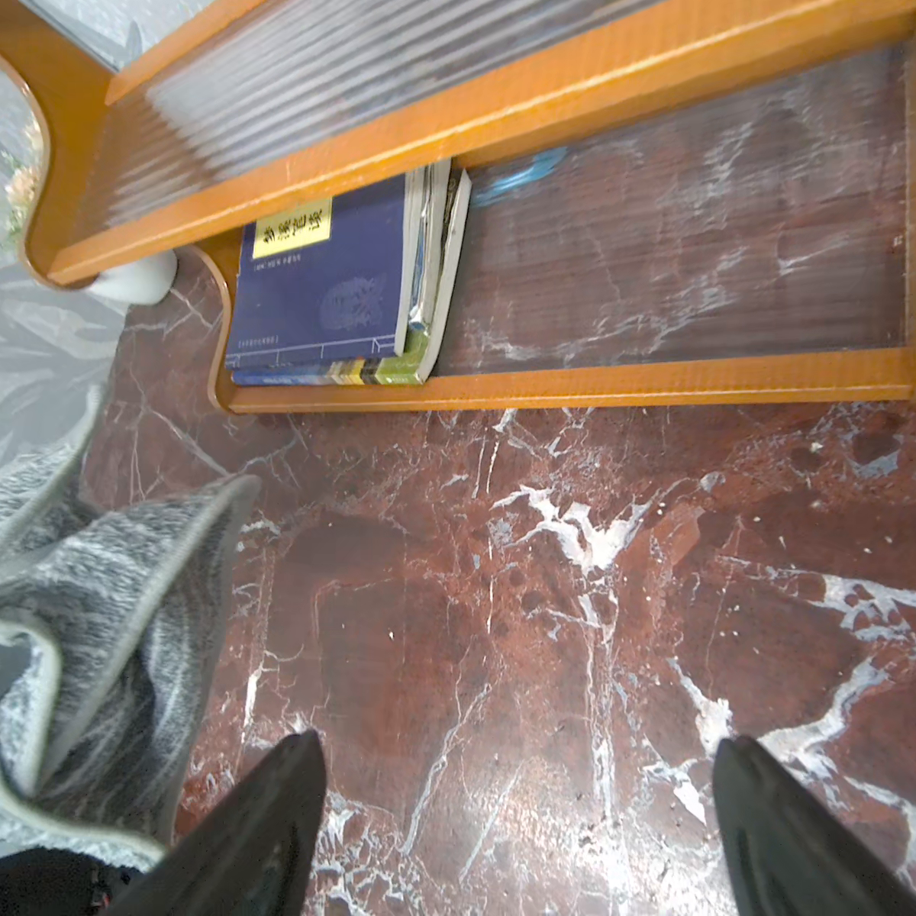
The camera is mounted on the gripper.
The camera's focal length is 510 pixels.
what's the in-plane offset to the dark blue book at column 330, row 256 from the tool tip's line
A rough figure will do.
Left by 6 in, up by 2 in
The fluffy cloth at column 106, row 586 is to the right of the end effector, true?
No
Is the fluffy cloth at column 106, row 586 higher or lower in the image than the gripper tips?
Higher
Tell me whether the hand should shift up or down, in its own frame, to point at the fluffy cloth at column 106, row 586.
Down
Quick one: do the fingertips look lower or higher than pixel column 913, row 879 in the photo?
Higher
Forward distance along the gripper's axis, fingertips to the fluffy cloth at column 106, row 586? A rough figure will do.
4 in
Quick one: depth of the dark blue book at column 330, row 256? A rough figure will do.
15 in
